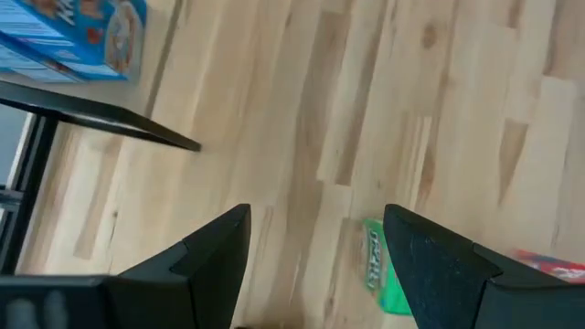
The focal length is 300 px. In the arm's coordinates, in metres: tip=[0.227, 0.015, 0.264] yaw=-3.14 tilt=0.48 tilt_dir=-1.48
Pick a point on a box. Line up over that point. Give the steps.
Box: at (41, 19)
Spot straight below the gripper: (312, 209)
Gap right in the image ≈ -0.236 m
Gap up in the image ≈ 0.166 m
Image right, in the arm's axes = (cos(yaw), sin(yaw)) = (cos(-3.14), sin(-3.14)) = (-1.000, -0.002)
Image up, in the arm's axes = (-sin(yaw), cos(yaw)) = (0.002, -1.000)
Move = gap right × image right + gap up × image up = -0.236 × (-1.000, -0.002) + 0.166 × (0.002, -1.000) = (0.236, -0.166) m
Goal = tip + move = (0.227, 0.015) + (0.236, -0.166) = (0.463, -0.151) m
Length of the move = √(0.236² + (-0.166)²) = 0.289 m
Lined up already (within 0.02 m)? 0.289 ≥ 0.02, so no
